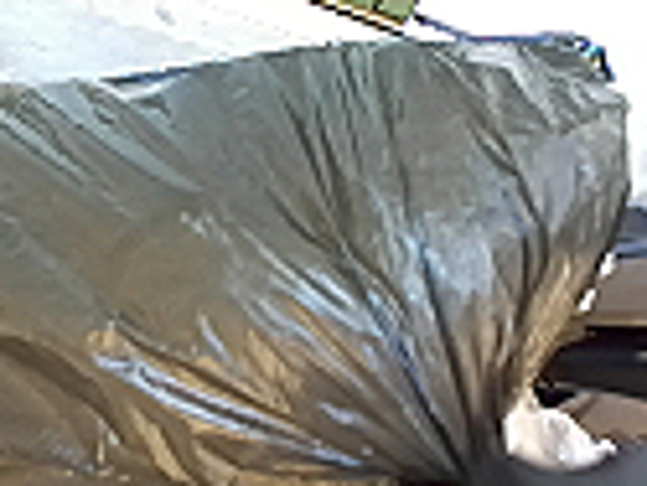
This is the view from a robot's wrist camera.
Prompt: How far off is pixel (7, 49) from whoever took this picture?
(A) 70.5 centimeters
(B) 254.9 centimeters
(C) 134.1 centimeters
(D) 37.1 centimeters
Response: A

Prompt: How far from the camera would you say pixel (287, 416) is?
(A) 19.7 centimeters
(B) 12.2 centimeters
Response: B

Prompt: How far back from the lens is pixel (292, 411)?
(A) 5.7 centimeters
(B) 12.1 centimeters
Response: B

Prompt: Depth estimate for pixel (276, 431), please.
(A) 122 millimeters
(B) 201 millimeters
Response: A

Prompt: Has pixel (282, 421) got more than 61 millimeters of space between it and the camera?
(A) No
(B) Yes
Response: B

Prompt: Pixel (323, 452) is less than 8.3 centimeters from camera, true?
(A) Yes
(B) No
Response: B

